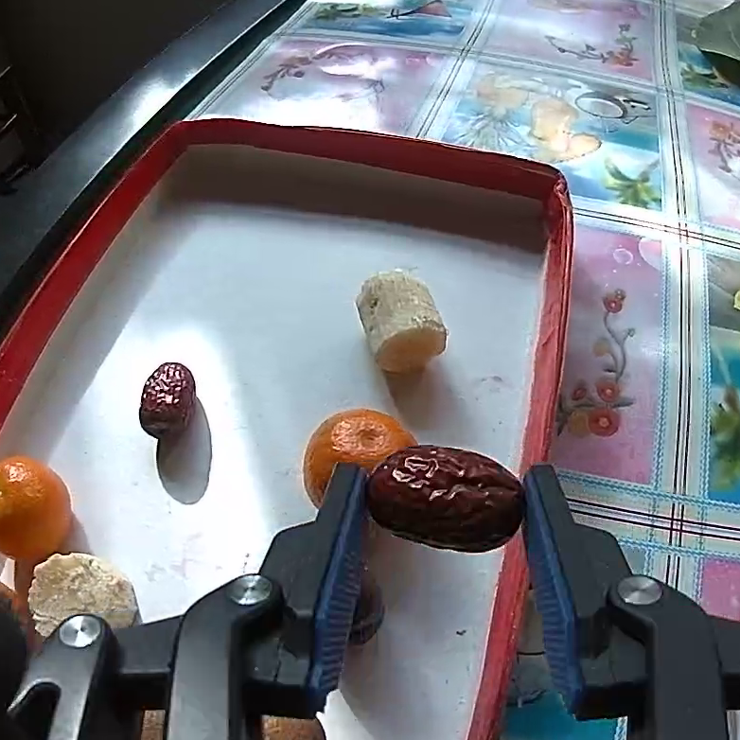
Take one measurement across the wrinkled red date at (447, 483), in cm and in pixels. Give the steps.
Real span ≈ 2.1 cm
Edges: (441, 549), (451, 447)
Span in the image = √((451 − 441)² + (549 − 447)²) = 102 px
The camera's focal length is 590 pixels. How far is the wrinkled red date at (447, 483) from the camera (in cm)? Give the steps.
Depth = focal length × real span / span in the image = 590 × 2.1 / 102 = 12.1 cm
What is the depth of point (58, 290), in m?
0.209
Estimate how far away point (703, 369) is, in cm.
22.5
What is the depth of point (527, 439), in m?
0.190
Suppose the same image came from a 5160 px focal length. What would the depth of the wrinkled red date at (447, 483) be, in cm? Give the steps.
Depth = focal length × real span / span in the image = 5160 × 2.1 / 102 = 106.2 cm
